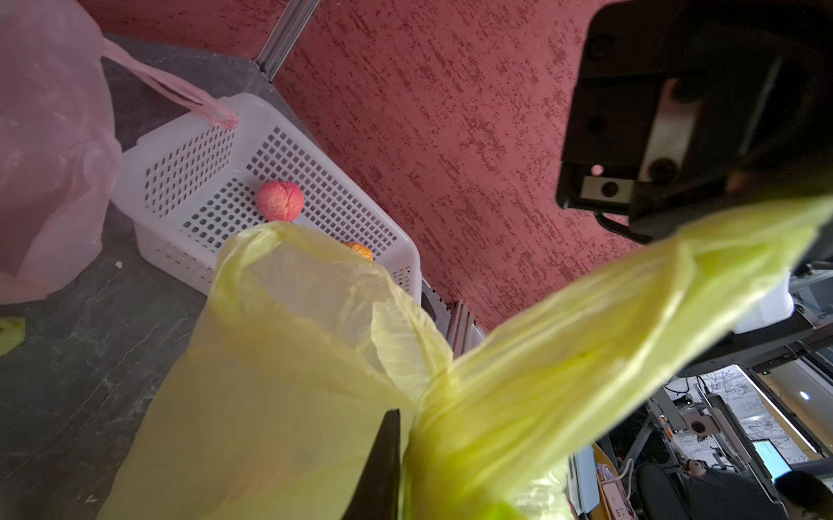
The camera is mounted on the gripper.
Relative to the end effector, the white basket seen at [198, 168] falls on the left.
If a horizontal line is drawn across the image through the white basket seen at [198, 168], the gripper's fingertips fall below it.
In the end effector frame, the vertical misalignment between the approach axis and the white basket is 0.020 meters up.
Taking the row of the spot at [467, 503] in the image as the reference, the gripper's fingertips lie above it.
